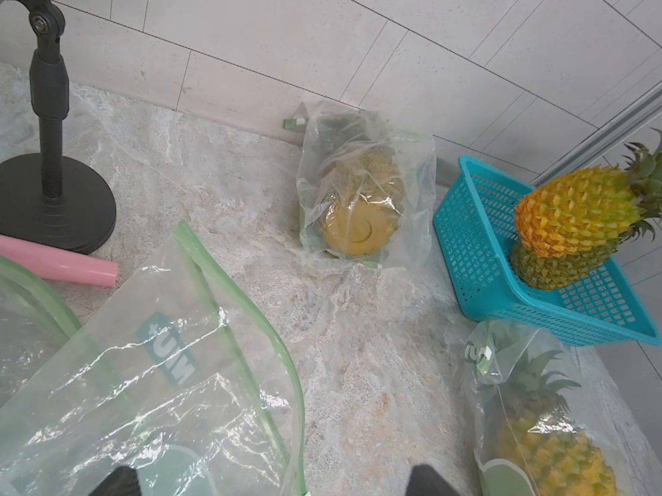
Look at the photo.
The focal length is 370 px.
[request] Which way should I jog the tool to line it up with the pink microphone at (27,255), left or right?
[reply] Left
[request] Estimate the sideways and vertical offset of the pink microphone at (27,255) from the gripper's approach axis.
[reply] 19.9 cm to the left, then 4.2 cm down
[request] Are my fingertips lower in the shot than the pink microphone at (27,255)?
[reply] Yes
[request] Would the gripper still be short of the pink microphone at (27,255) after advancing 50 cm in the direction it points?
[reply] No
